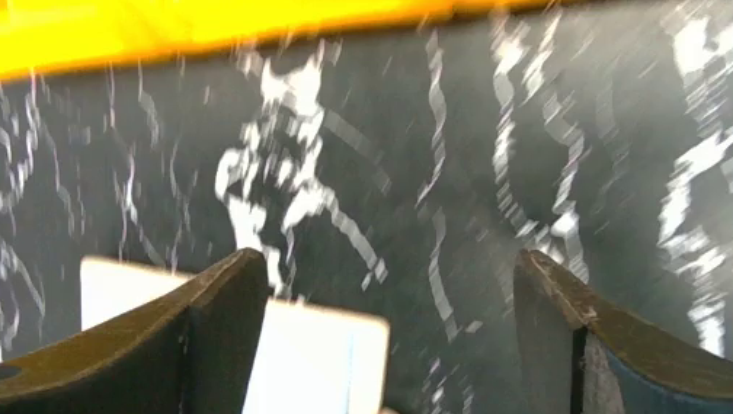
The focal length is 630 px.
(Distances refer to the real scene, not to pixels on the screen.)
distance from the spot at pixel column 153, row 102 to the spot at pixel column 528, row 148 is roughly 17 cm
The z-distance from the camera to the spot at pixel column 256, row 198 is 29 cm.
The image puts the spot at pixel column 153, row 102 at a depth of 30 cm.
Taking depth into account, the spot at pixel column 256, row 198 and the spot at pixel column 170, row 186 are 5 cm apart.
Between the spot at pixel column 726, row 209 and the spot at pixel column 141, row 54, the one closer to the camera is the spot at pixel column 726, row 209.
